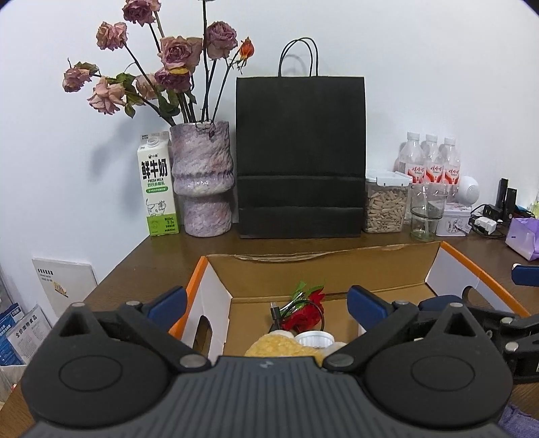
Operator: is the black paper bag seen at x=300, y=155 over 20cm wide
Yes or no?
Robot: yes
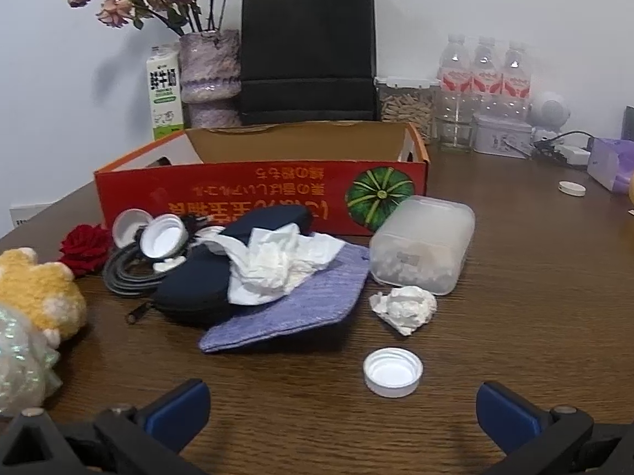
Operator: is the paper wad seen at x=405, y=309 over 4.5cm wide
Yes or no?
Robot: no
